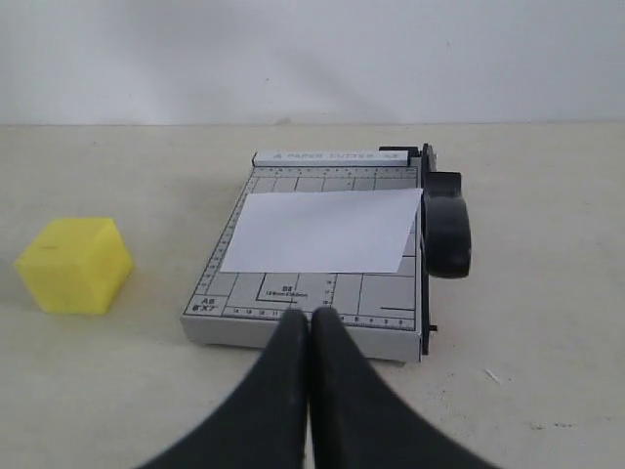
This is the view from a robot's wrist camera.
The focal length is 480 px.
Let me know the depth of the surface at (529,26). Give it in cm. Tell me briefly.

The distance from the camera to the surface at (529,26) is 52.2 cm.

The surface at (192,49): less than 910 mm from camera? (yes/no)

Yes

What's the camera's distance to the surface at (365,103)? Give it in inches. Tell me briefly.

From where the picture was taken, the surface at (365,103) is about 24.4 in away.

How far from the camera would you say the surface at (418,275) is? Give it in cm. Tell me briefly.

From the lens, the surface at (418,275) is about 36.8 cm away.

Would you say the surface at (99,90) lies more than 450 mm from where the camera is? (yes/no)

Yes

